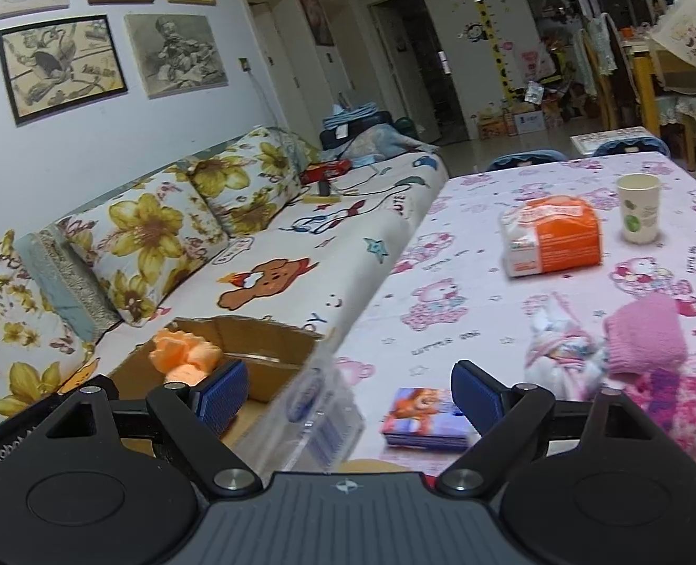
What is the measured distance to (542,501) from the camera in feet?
0.157

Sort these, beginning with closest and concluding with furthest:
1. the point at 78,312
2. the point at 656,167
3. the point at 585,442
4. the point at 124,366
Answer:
the point at 585,442, the point at 124,366, the point at 656,167, the point at 78,312

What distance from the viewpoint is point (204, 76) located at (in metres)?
1.562

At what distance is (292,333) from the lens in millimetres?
291

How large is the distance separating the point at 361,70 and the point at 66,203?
322.0 cm

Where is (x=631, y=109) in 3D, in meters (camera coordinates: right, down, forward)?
(1.494, -0.898, 1.507)

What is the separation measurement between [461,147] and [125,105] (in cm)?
312.6

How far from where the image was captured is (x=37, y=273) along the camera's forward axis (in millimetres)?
787

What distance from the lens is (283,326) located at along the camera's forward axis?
29.6cm

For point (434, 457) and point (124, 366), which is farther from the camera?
point (124, 366)

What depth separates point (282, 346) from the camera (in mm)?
308

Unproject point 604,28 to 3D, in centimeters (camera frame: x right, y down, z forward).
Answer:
(124.4, -121.5, 127.7)

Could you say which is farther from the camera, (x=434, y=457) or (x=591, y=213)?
(x=591, y=213)

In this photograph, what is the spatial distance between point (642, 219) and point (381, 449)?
39.2 cm

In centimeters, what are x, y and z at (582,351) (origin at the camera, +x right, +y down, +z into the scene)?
(15.9, 4.8, 22.9)

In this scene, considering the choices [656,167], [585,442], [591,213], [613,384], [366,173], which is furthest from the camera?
[366,173]

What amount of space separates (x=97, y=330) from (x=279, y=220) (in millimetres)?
747

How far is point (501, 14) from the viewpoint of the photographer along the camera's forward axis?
290.9 centimetres

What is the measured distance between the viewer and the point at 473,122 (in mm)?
3582

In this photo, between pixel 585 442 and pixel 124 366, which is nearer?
pixel 585 442

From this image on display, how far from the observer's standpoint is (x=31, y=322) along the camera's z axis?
0.653 m

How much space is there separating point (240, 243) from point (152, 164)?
51.9cm

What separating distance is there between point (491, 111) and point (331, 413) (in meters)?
3.922
